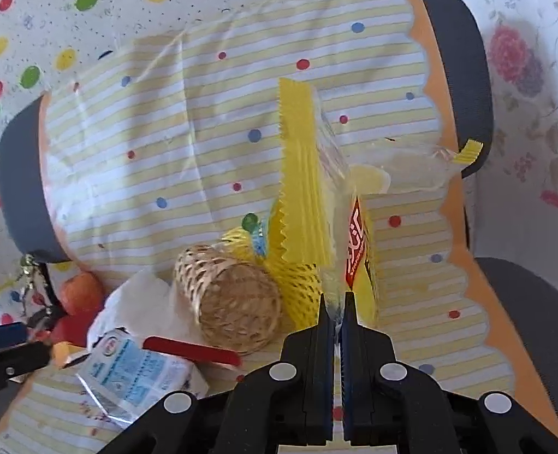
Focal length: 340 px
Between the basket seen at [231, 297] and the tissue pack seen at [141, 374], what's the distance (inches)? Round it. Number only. 4
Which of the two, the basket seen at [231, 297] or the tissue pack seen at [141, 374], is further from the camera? basket
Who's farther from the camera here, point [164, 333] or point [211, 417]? point [164, 333]
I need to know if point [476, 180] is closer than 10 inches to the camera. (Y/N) N
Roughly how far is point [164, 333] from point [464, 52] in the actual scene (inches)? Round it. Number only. 17
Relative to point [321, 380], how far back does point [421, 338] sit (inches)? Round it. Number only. 8
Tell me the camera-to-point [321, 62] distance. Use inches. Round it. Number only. 14
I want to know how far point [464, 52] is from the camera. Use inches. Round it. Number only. 12
